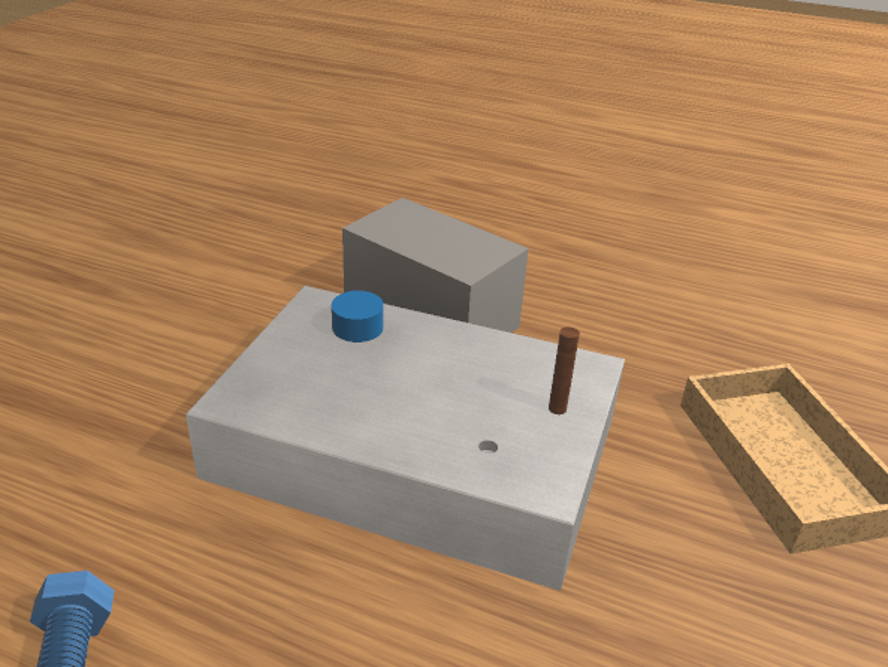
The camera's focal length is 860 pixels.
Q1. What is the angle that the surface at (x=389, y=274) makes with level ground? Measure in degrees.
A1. 90°

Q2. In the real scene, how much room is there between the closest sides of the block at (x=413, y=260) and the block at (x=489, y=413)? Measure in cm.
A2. 1 centimeter

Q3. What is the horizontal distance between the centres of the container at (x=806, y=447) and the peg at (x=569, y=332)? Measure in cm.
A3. 9 centimeters

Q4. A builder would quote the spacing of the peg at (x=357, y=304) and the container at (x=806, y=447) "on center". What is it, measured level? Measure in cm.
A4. 16 centimeters

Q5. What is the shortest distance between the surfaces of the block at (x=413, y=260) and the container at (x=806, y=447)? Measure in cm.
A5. 8 centimeters

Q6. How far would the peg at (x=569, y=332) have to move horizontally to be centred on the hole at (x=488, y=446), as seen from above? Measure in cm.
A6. 3 centimeters

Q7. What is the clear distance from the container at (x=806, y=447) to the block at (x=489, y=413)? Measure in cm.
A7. 3 centimeters

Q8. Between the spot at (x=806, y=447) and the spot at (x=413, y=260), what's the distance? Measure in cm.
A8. 16 centimeters

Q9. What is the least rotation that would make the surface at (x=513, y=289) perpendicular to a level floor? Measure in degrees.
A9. 0°

